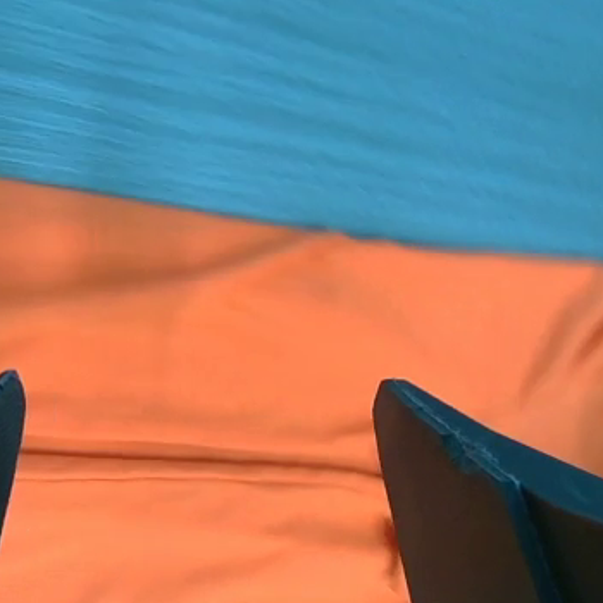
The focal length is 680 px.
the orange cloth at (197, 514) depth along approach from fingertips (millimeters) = 48
